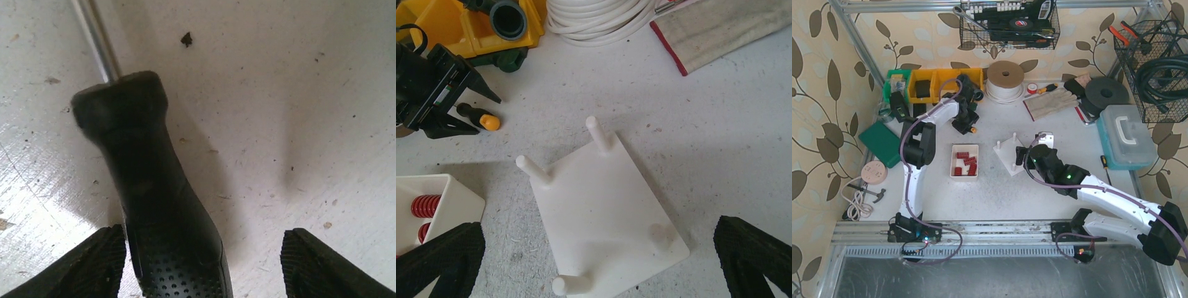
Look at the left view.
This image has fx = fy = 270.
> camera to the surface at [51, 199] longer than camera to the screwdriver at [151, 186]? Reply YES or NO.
YES
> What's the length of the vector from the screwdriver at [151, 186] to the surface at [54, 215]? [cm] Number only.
4.6
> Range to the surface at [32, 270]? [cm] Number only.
10.1
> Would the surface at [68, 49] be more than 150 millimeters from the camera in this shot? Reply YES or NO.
NO
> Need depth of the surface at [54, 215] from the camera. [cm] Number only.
9.4
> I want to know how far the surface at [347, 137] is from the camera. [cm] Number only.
11.0
